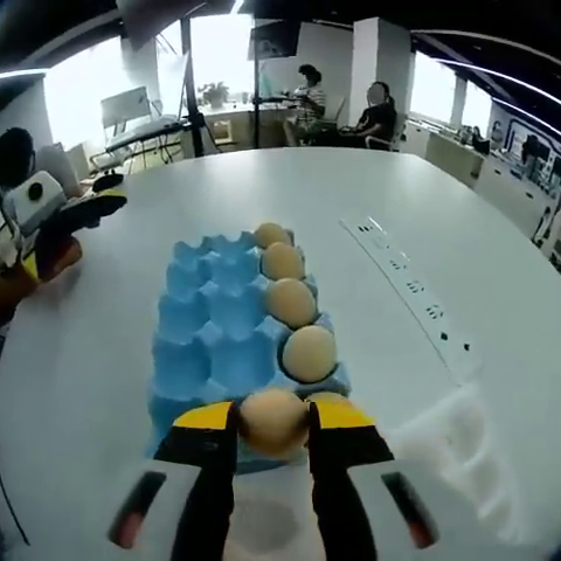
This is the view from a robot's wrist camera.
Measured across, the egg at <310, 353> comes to 38 mm.
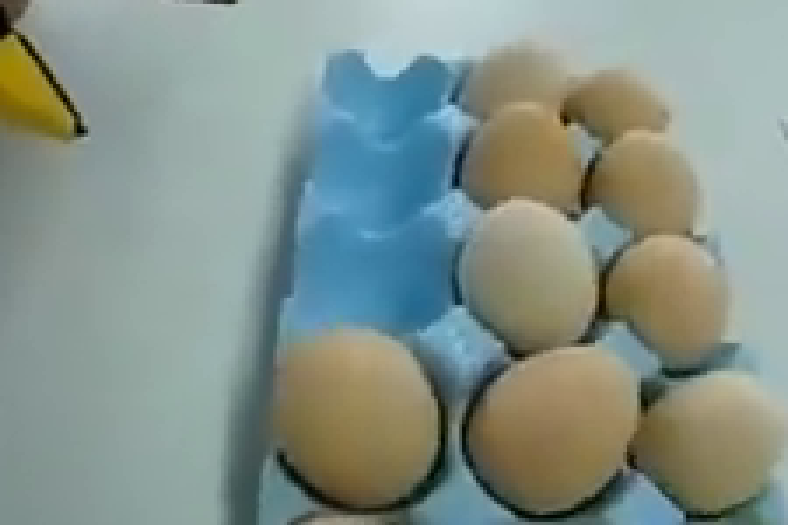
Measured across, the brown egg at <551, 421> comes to 47 mm.
